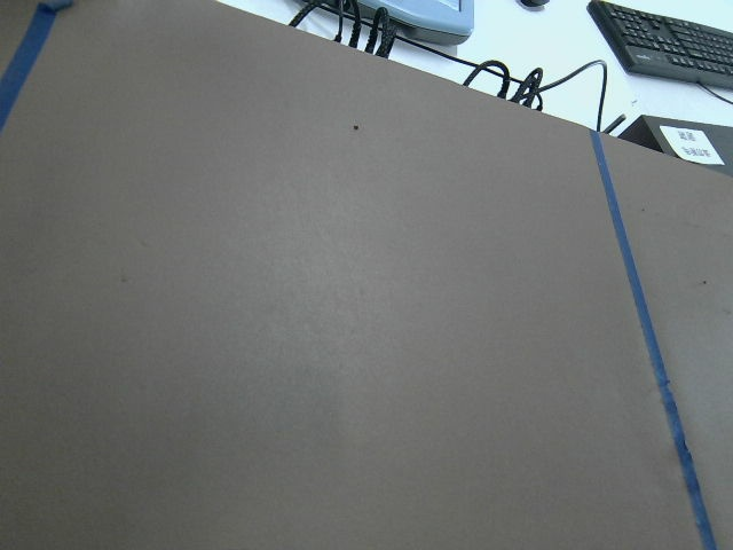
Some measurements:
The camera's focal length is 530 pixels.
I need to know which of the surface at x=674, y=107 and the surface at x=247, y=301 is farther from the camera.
surface at x=674, y=107

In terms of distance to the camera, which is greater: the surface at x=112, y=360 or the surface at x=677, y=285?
surface at x=677, y=285

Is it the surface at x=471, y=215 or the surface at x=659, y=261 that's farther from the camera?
surface at x=659, y=261

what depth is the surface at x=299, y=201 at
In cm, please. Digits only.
30.5

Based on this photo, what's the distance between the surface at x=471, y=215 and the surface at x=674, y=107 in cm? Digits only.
54.4

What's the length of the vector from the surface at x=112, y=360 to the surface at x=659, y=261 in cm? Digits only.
38.1

